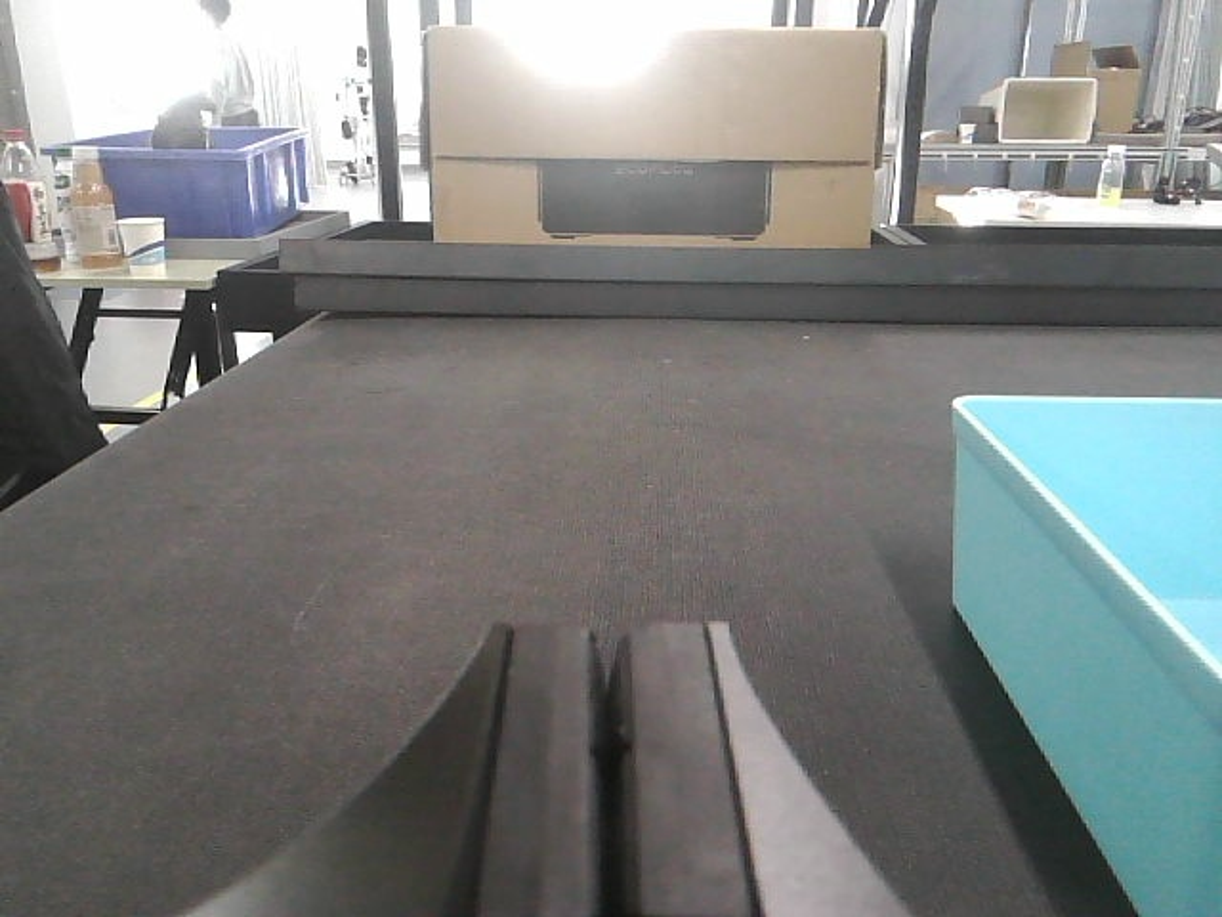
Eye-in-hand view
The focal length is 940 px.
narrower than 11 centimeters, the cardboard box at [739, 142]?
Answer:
no
